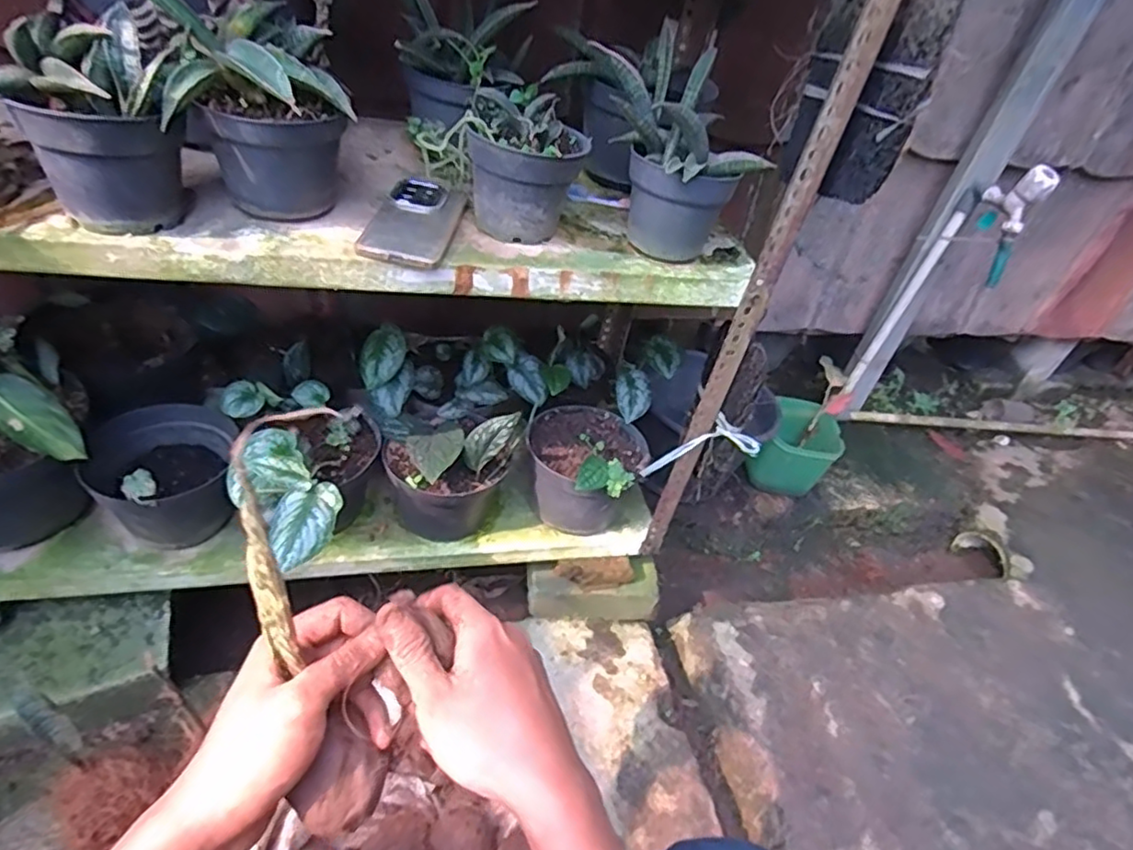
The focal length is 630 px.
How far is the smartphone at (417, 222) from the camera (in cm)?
63.1
